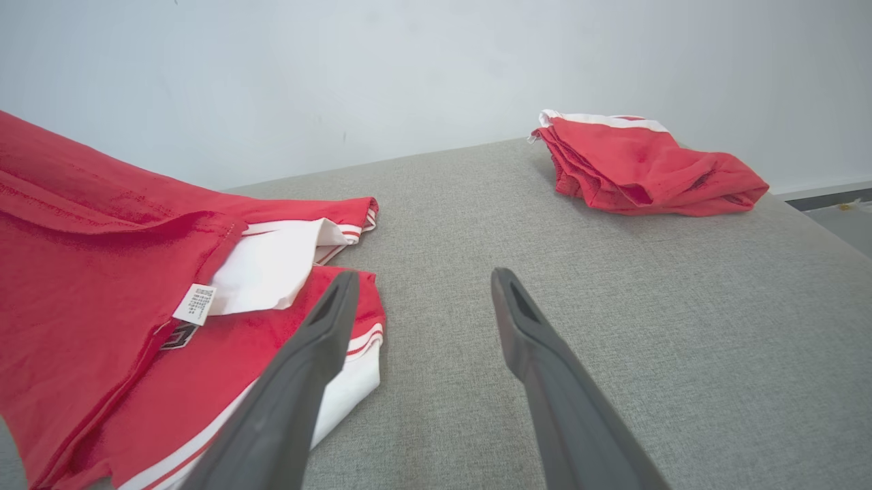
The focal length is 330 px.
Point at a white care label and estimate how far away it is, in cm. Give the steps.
Position in the image: (192, 310)
Edge pixels: (187, 321), (201, 285)
Size in pixels = sqrt((201 - 187)^2 + (321 - 285)^2) = 39 px
Physical size ≈ 2.6 cm
Distance = focal length * physical size / size in pixels = 330 * 2.6 / 39 = 22.0 cm
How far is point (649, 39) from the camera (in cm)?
53.2
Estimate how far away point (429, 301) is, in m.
0.24
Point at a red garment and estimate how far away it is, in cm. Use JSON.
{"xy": [625, 167], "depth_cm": 28.2}
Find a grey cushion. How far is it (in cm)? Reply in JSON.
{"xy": [706, 310], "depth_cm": 20.6}
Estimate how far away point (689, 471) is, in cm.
15.0
